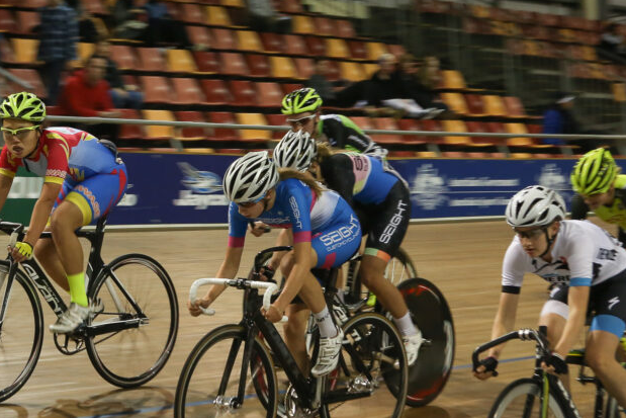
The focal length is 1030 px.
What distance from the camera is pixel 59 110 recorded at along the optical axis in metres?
9.46

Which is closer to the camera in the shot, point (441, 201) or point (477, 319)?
point (477, 319)

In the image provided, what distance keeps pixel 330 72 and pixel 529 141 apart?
304 centimetres

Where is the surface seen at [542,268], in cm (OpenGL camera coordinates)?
(88, -23, -392)

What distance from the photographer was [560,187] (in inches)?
559

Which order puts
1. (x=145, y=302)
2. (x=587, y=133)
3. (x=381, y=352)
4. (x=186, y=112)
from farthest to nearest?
1. (x=587, y=133)
2. (x=186, y=112)
3. (x=145, y=302)
4. (x=381, y=352)

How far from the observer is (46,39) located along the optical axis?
32.9 feet

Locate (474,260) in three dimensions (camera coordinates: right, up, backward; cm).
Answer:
(161, -51, -1013)

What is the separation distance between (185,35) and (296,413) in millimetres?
9203

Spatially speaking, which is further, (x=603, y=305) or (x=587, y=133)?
(x=587, y=133)

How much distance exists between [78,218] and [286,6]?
11.2m

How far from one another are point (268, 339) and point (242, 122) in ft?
27.4

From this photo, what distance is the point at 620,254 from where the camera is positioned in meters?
4.02

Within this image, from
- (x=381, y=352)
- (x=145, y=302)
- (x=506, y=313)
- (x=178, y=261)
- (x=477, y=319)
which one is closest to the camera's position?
(x=506, y=313)

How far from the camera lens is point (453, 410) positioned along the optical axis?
5.35 meters

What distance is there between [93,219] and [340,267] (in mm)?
1533

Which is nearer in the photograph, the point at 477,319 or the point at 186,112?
the point at 477,319

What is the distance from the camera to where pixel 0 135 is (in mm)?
9165

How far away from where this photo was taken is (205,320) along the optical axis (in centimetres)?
737

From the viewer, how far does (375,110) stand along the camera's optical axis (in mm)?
11832

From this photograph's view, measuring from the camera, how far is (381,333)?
4.65 m

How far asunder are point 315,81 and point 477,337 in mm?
5495

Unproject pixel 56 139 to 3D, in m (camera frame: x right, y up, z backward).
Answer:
(-1.28, 0.35, -5.22)
